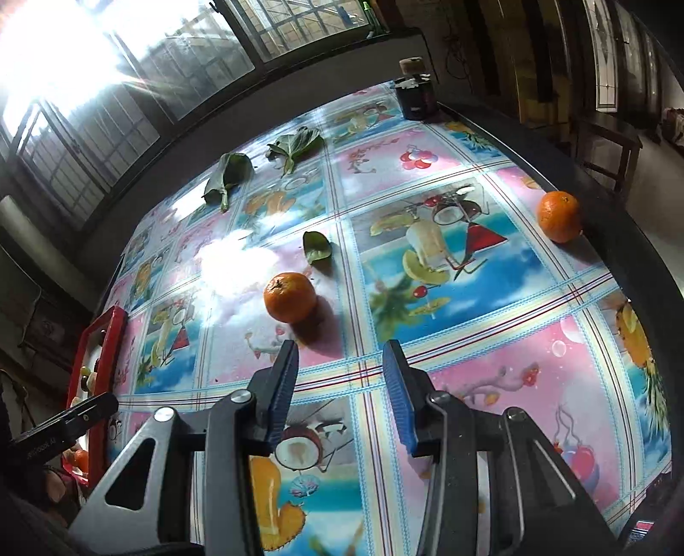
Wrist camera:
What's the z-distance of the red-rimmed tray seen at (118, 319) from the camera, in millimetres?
305 mm
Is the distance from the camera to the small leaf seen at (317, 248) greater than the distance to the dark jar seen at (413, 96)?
Nope
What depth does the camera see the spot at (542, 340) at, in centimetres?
11.4 cm
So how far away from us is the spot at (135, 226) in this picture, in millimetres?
1291 mm
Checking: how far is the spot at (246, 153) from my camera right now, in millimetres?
462 mm
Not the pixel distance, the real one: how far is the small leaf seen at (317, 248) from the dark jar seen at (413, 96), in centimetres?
26.4 cm
